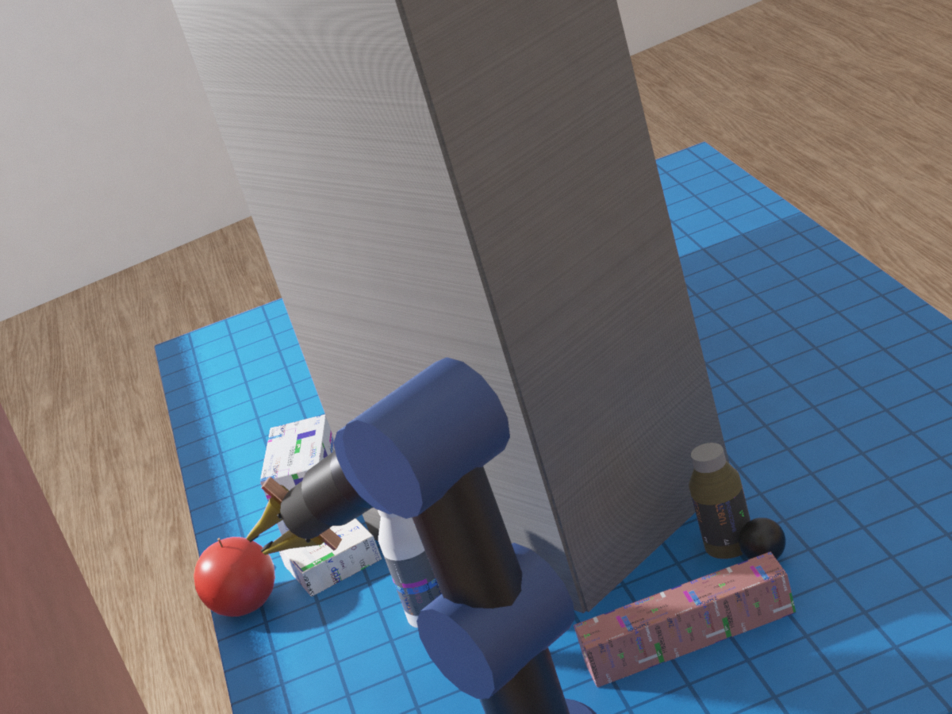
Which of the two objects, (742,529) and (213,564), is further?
(213,564)

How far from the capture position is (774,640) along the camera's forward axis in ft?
4.684

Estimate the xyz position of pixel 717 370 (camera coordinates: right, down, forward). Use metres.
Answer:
(0.271, 0.015, 1.855)

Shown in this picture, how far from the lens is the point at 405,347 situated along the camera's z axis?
4.948 ft

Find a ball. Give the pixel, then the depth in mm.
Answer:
(761, 538), 1500 mm

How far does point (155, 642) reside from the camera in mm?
3159

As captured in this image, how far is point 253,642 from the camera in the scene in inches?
64.64

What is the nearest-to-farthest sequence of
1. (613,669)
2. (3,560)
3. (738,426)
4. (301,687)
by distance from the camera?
(613,669)
(301,687)
(738,426)
(3,560)

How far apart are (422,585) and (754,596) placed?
0.318 metres

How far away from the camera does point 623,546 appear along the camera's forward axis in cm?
155.6

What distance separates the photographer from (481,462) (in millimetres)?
1216

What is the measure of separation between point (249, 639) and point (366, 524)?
0.642 feet

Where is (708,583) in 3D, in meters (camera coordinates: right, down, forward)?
(0.204, 0.199, 1.450)

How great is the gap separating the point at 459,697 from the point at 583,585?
15.5cm

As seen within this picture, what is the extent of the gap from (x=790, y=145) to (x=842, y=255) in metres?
2.444

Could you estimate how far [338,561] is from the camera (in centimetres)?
168.4

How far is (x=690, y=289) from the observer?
2043 millimetres

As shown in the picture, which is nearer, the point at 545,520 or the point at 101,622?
the point at 545,520
